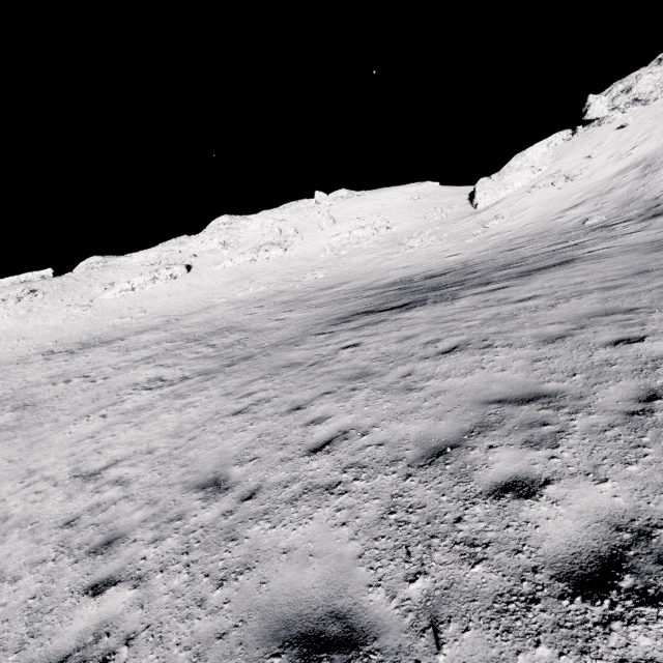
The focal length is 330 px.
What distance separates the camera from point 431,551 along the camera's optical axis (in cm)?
338

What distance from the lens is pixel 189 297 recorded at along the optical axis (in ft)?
145

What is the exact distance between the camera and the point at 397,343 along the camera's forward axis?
10172mm

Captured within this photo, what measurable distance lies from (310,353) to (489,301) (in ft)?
21.9

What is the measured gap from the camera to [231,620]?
3.55 meters

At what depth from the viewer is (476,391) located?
235 inches

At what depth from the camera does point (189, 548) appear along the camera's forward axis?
192 inches

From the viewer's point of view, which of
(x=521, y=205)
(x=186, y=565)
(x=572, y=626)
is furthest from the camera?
(x=521, y=205)

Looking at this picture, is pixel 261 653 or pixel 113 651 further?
pixel 113 651

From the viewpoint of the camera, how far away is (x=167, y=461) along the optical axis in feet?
26.8

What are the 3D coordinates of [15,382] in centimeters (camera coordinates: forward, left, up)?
(2444, 2333, -378)

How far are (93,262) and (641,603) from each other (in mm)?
75805

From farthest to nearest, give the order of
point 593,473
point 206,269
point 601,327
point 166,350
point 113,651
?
point 206,269, point 166,350, point 601,327, point 113,651, point 593,473

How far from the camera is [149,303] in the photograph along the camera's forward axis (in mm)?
44938

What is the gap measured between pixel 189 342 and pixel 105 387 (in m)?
6.46

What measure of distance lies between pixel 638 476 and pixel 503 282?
495 inches

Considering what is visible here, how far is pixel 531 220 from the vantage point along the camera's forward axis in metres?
33.4

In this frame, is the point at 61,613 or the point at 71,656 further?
the point at 61,613

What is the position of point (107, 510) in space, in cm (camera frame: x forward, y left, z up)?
(705, 477, -380)

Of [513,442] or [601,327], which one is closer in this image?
[513,442]

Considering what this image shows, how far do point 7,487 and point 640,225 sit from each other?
33068mm

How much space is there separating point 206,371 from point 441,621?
14193 millimetres

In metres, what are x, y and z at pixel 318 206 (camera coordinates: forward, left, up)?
(63.69, 2.49, 23.98)
